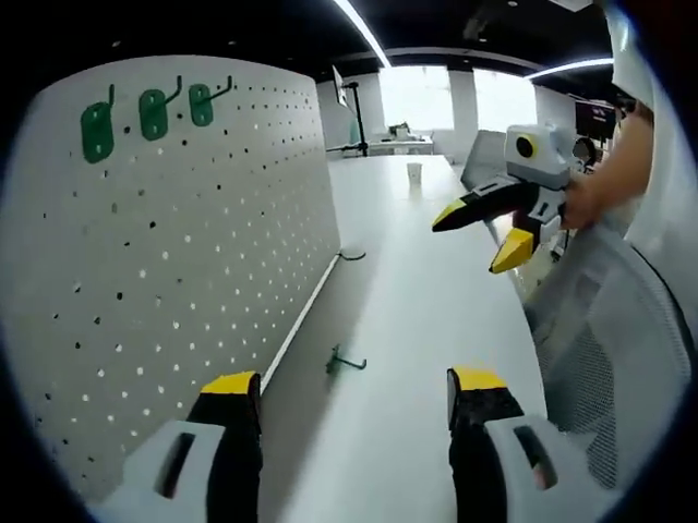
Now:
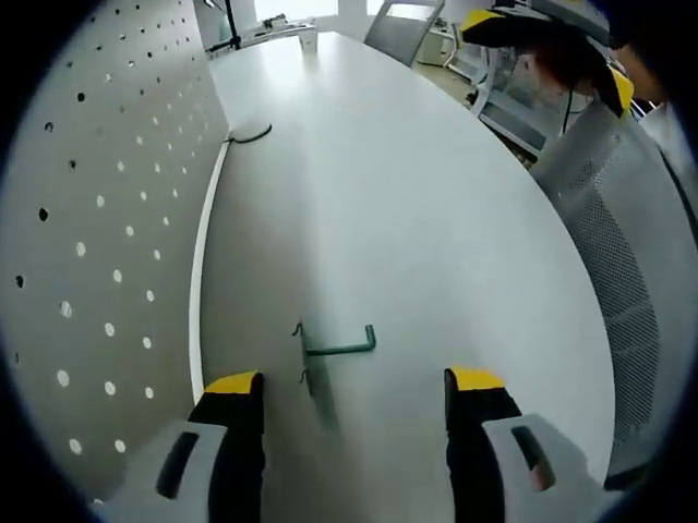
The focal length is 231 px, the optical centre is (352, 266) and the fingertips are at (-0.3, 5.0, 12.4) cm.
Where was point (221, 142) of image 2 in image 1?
[334, 254]
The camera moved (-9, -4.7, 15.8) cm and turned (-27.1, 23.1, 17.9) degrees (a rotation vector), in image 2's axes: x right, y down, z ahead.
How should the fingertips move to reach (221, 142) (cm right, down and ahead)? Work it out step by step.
In image 1: (334, 254)
Lens distortion: too large to triangulate
Depth by eye: about 21.0 cm
Right of the camera: about -15.2 cm
Down from the camera: about -14.5 cm
Offset = (right, down, depth) - fingertips = (-15.2, -14.5, 21.0) - (-0.3, 5.0, 12.4) = (-14.9, -19.5, 8.6) cm
Between the fingers? no
